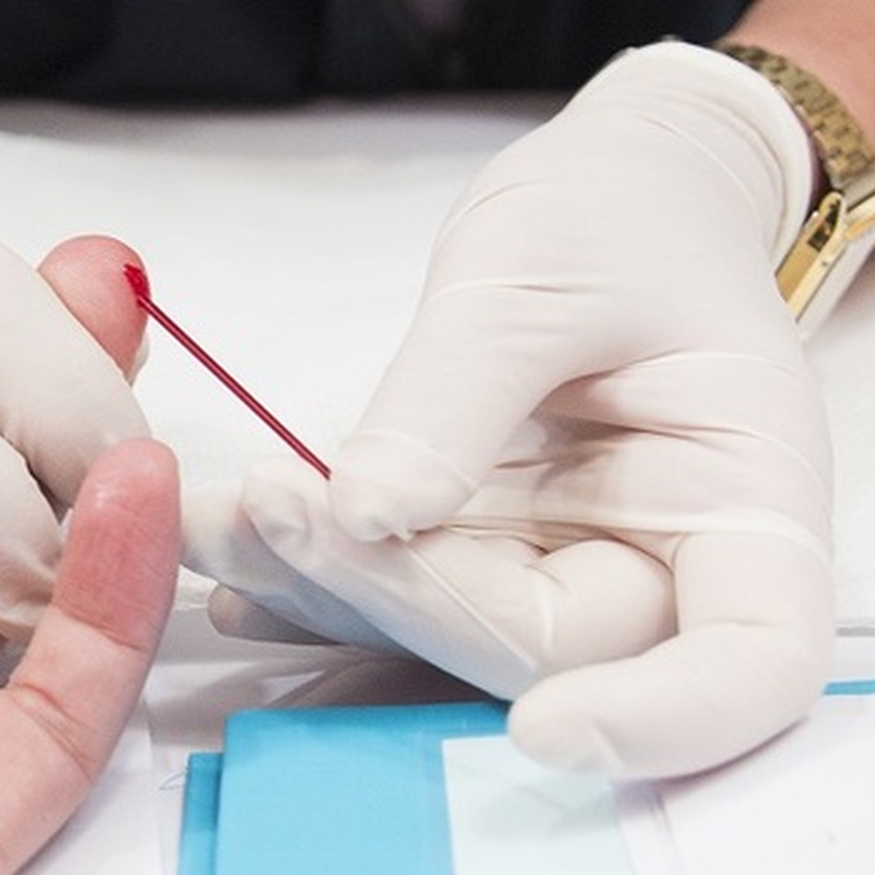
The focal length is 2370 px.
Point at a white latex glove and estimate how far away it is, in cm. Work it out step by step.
Position in the image: (586, 441)
Edges: (491, 691), (726, 61)
Apparent span = √((726 - 491)² + (691 - 61)²) = 672 px
Actual span ≈ 14.8 cm
Depth = focal length × actual span / apparent span = 2370 × 14.8 / 672 = 52.2 cm
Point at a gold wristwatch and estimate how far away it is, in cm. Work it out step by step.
Position in the image: (838, 201)
Edges: (806, 71), (833, 308)
Apparent span = √((833 - 806)² + (308 - 71)²) = 239 px
Actual span ≈ 6.5 cm
Depth = focal length × actual span / apparent span = 2370 × 6.5 / 239 = 64.5 cm
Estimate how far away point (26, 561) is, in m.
0.520
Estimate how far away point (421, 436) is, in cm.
50.1
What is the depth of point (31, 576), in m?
0.524
